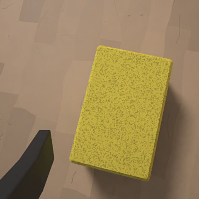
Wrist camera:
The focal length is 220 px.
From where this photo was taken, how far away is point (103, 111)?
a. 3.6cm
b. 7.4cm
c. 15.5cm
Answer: c
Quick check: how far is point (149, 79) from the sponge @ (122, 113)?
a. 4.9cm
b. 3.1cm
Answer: b
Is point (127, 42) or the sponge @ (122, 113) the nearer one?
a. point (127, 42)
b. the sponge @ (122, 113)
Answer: b
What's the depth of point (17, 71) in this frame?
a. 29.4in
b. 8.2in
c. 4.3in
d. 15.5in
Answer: b
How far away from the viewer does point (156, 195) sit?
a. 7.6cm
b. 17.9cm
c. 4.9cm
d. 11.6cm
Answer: b
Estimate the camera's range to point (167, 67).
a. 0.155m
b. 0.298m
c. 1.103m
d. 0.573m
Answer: a
